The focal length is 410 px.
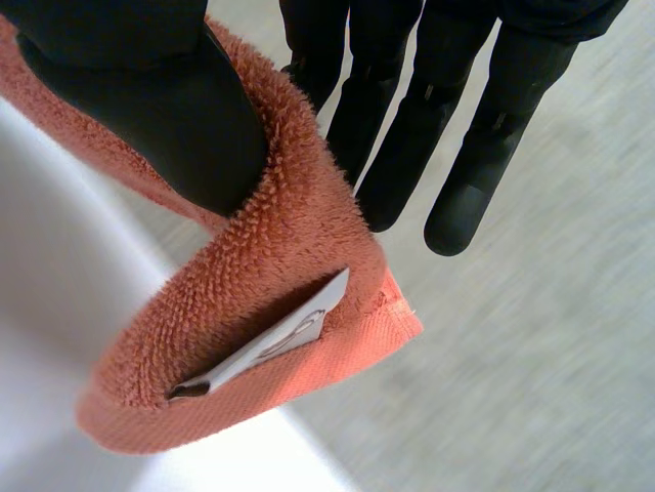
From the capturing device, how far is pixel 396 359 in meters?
0.57

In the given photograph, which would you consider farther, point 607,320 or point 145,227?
point 145,227

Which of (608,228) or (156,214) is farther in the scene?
(156,214)

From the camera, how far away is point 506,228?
1.822ft

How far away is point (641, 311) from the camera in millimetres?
522

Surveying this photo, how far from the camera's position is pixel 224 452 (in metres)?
0.41

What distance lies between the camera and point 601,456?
0.52 metres

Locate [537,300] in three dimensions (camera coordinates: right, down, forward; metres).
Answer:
(0.290, 0.079, 0.544)

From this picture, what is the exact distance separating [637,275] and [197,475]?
1.883 feet

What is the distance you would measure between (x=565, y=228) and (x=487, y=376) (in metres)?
0.23

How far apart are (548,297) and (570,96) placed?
0.908 ft

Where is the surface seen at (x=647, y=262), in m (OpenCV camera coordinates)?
(0.424, 0.027, 0.523)

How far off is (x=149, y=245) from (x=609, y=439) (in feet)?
2.29

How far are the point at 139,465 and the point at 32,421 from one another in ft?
0.28

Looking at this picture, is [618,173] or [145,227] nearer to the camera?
[618,173]

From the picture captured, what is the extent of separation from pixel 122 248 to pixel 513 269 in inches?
20.89

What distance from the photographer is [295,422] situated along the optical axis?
22.70 inches

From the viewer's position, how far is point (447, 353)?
56.1cm

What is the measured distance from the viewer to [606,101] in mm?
540

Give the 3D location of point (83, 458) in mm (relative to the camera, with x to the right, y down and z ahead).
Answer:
(-168, 151, 280)

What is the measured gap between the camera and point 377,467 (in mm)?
570
